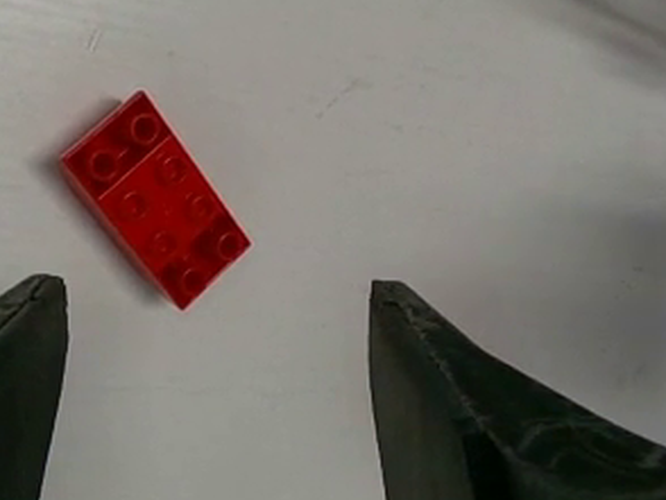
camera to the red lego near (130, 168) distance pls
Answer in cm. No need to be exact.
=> Depth: 26 centimeters.
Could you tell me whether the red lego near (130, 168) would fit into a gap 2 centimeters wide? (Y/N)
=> N.
